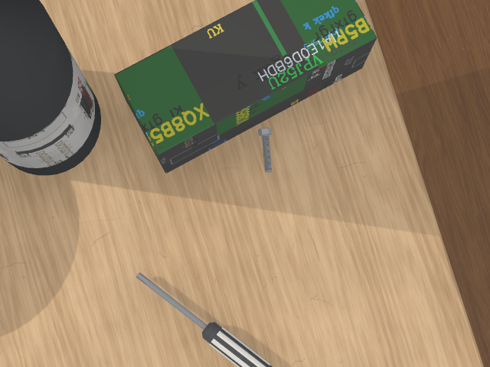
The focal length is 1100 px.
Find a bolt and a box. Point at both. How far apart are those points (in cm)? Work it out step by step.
Bolt: pixel (266, 147), depth ≈ 86.6 cm
Box: pixel (242, 73), depth ≈ 78.5 cm
Offset across the image ≈ 5.4 cm
Depth offset = 86.6 - 78.5 = 8.1 cm
Total distance = √(offset across the image² + depth offset²) = √(5.4² + 8.1²) = 9.7 cm
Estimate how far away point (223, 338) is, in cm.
83.6
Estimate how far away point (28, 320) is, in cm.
85.2
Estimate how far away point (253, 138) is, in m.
0.874
